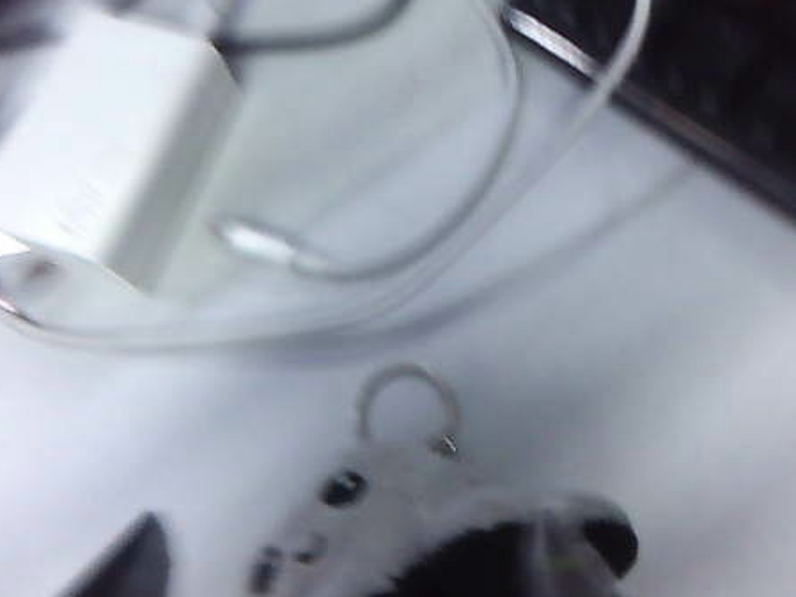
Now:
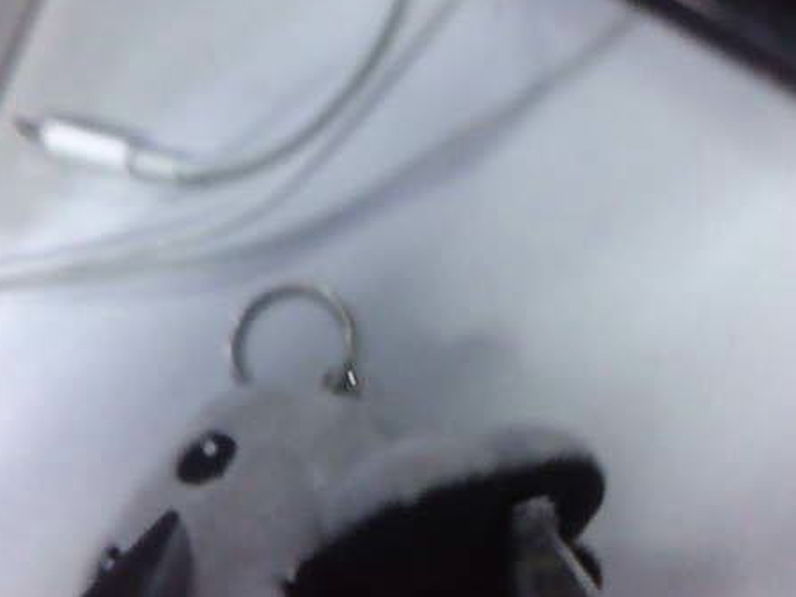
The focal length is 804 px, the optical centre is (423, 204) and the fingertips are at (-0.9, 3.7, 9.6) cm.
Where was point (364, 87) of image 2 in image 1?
[474, 213]
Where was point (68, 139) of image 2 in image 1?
[249, 240]
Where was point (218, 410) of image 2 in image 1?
[348, 458]
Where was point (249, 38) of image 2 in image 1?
[384, 168]
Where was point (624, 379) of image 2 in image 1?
[660, 457]
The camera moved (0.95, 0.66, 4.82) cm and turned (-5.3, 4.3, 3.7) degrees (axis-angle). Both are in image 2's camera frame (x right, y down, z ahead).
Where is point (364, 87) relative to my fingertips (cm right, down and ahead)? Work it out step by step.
Same point in image 1: (474, 213)
Lens distortion: small
With the camera's turn undone = (474, 213) rotated by (5.3, -4.3, -3.7) degrees = (412, 137)
Disparity in y = 137 − 87 = 50 px
Pixels from centre = 137 − 204 = -67 px
Depth = (focal length × move down − pixels from centre × move ahead) ÷ disparity = (804 × 0.66 − (-67) × 4.82) ÷ 50 = (530.64 − (-322.94)) ÷ 50 = 853.58 ÷ 50 = 17.1 cm
Right of the camera = (x − centre x) × depth ÷ focal length = (364 − 423) × 17.1 ÷ 804 = -1.3 cm
Down from the camera = (y − centre y) × depth ÷ focal length = (87 − 204) × 17.1 ÷ 804 = -2.5 cm
Offset = (right, down, depth) − fingertips = (-1.3, -2.5, 17.1) − (-0.9, 3.7, 9.6) = (-0.4, -6.2, 7.5) cm
Is that point where the fingertips would close? no
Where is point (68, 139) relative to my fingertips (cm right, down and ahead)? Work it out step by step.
Same point in image 1: (249, 240)
Lens distortion: small
With the camera's turn undone = (249, 240) rotated by (5.3, -4.3, -3.7) degrees = (185, 179)
Disparity in x = 185 − 68 = 117 px
Pixels from centre = 185 − 423 = -238 px
Depth = (focal length × move right − pixels from centre × move ahead) ÷ disparity = (804 × 0.95 − (-238) × 4.82) ÷ 117 = (763.8 − (-1147.16)) ÷ 117 = 1910.96 ÷ 117 = 16.3 cm
Right of the camera = (x − centre x) × depth ÷ focal length = (68 − 423) × 16.3 ÷ 804 = -7.2 cm
Down from the camera = (y − centre y) × depth ÷ focal length = (139 − 204) × 16.3 ÷ 804 = -1.3 cm
Offset = (right, down, depth) − fingertips = (-7.2, -1.3, 16.3) − (-0.9, 3.7, 9.6) = (-6.3, -5.0, 6.7) cm
Is that point where the fingertips would close? no
